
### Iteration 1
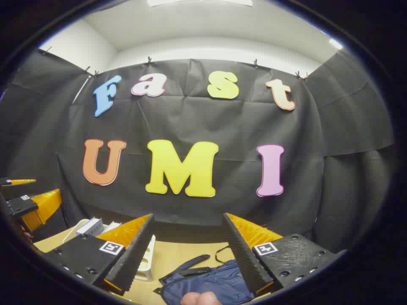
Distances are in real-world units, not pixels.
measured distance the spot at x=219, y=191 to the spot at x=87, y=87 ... 1446mm
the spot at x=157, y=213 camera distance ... 614mm

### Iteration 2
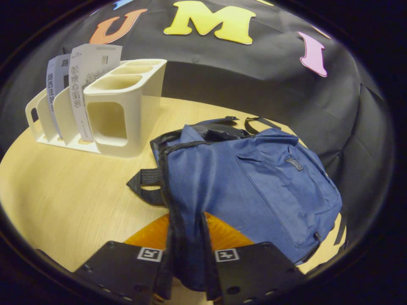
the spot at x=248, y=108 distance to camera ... 606mm
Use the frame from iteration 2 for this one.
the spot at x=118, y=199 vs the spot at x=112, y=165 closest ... The spot at x=118, y=199
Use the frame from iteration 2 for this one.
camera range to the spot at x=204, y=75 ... 504mm

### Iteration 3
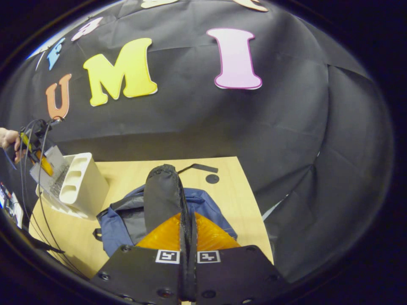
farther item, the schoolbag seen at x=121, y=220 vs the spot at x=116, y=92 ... The spot at x=116, y=92
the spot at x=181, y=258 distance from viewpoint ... 58mm
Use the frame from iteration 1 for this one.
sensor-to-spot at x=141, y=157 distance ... 683mm
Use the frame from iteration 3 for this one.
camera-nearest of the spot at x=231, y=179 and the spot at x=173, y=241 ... The spot at x=173, y=241
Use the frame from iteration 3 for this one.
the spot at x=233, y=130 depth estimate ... 566mm
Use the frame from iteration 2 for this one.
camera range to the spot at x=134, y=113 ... 218mm
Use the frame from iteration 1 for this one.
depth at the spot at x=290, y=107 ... 753mm
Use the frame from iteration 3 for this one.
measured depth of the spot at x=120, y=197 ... 470mm
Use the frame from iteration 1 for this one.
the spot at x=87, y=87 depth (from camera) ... 802mm
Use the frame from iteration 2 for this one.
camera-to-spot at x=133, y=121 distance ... 226mm
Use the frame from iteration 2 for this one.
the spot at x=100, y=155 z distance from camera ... 246mm
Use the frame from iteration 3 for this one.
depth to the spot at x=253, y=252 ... 61mm
